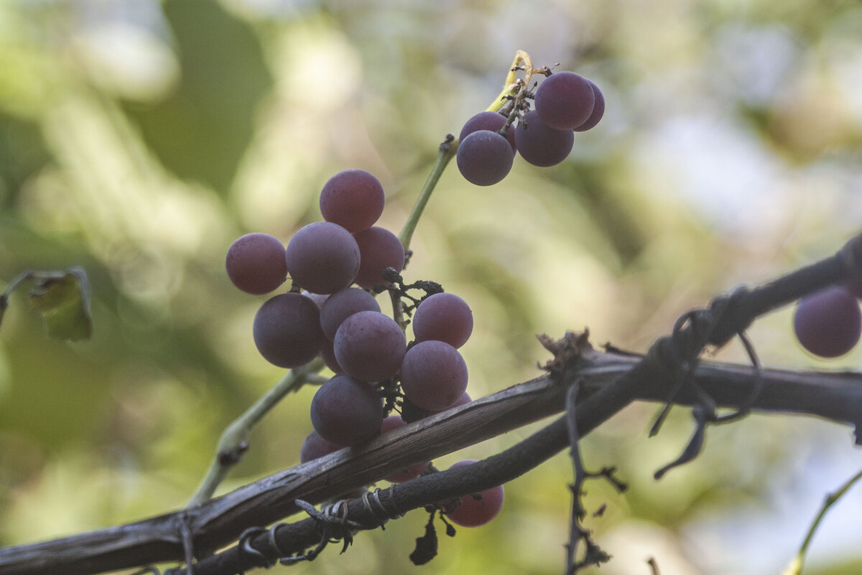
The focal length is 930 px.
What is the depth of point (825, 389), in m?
0.153
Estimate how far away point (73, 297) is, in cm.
25.6
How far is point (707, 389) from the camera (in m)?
0.157
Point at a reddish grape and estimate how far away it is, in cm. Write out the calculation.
Position in the image: (288, 330)
Edge pixels: (284, 293), (292, 366)
Size in pixels = √((292 - 284)² + (366 - 293)²) = 73 px
True size ≈ 1.7 cm
Distance = focal length · true size / size in pixels = 930 · 1.7 / 73 = 21.7 cm
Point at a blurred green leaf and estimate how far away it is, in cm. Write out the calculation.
Position in the image: (64, 303)
Edge pixels: (51, 272), (78, 341)
Size in pixels = √((78 - 51)² + (341 - 272)²) = 74 px
True size ≈ 2.1 cm
Distance = focal length · true size / size in pixels = 930 · 2.1 / 74 = 26.4 cm
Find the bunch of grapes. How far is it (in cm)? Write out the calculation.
Position in the image: (354, 320)
Edge pixels: (305, 227), (488, 519)
Size in pixels = √((488 - 305)² + (519 - 227)²) = 345 px
True size ≈ 7.6 cm
Distance = focal length · true size / size in pixels = 930 · 7.6 / 345 = 20.5 cm
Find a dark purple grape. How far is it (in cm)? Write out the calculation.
Position in the image: (322, 258)
Edge pixels: (285, 251), (358, 264)
Size in pixels = √((358 - 285)² + (264 - 251)²) = 74 px
True size ≈ 1.6 cm
Distance = focal length · true size / size in pixels = 930 · 1.6 / 74 = 20.1 cm
